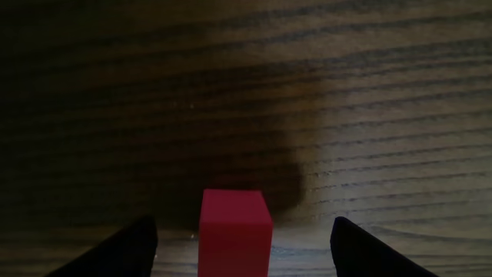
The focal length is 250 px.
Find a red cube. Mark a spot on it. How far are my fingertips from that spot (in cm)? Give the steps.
Where the fingertips would meet: pixel (241, 231), depth ≈ 9.6 cm
Red cube: pixel (236, 225), depth ≈ 8.0 cm
Ahead = object depth - fingertip depth = 8.0 - 9.6 = -1.6 cm
Right of the fingertips ≈ -0.2 cm
Down from the fingertips ≈ -0.8 cm
Distance = √(ahead² + right² + down²) = √((-1.6)² + (-0.2)² + (-0.8)²) = 1.8 cm
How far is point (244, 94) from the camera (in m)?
0.103
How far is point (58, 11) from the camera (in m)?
0.092
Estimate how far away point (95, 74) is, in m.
0.097
